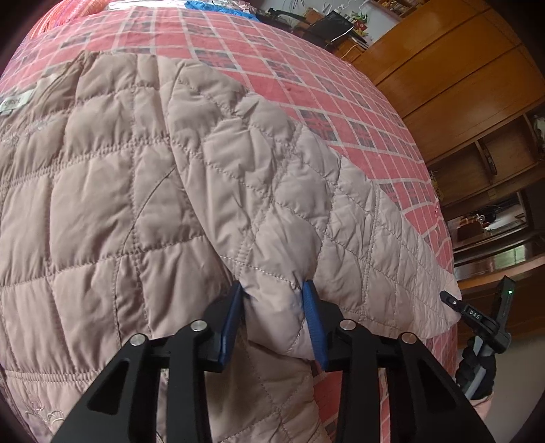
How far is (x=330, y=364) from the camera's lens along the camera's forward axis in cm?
6.2

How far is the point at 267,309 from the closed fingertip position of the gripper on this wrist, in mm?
30

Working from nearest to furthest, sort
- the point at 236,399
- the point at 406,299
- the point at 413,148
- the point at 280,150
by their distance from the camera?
1. the point at 236,399
2. the point at 280,150
3. the point at 406,299
4. the point at 413,148

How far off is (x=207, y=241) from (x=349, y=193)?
0.364ft

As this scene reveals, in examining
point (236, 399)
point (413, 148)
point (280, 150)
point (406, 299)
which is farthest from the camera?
point (413, 148)

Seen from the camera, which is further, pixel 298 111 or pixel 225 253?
pixel 298 111

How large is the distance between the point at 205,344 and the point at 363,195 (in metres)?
0.153

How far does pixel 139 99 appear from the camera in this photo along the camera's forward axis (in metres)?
0.098

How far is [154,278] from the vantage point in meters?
0.083

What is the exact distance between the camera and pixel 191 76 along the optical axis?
0.112 m

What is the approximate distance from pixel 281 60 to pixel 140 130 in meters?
0.202

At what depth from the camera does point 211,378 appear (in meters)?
0.081

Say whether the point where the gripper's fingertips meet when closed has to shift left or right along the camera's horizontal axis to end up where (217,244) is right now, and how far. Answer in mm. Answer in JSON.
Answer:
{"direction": "left", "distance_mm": 27}

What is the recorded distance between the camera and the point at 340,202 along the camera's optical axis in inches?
5.68

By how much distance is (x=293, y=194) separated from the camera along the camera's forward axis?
12.5 centimetres

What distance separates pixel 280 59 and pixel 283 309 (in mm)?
267

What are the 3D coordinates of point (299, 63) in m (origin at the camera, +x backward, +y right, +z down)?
(-0.212, 0.037, -0.226)

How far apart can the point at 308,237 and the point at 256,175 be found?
0.156 ft

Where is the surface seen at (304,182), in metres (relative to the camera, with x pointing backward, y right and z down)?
(-0.132, 0.021, -0.031)

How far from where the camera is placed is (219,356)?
2.45 inches

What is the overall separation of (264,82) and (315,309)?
189 millimetres

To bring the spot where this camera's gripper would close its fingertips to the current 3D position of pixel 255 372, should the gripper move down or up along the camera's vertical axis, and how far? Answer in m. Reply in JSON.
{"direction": "down", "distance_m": 0.042}

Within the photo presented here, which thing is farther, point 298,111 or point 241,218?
point 298,111

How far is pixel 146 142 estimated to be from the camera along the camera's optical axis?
0.313 feet

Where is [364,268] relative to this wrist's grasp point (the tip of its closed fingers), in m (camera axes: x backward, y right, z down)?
(-0.012, 0.069, -0.007)

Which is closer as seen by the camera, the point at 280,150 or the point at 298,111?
the point at 280,150

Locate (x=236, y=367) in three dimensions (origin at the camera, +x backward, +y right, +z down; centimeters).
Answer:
(-8.9, -1.9, 7.1)
